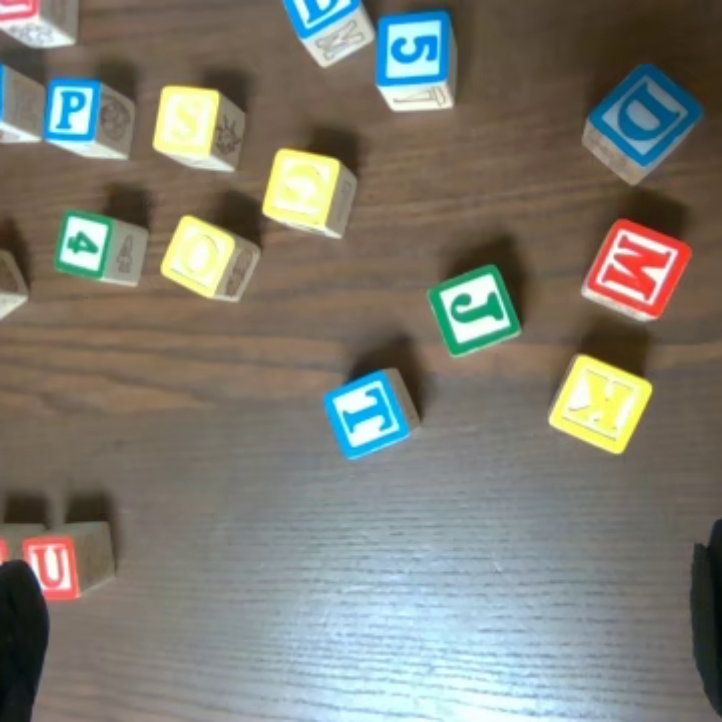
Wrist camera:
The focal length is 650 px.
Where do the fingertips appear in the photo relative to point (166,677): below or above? above
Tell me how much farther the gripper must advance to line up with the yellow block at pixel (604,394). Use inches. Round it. 6 inches
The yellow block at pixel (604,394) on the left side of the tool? no
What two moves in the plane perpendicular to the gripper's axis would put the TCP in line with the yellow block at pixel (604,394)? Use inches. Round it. right 4 inches, down 2 inches
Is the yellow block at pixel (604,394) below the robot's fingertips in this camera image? no
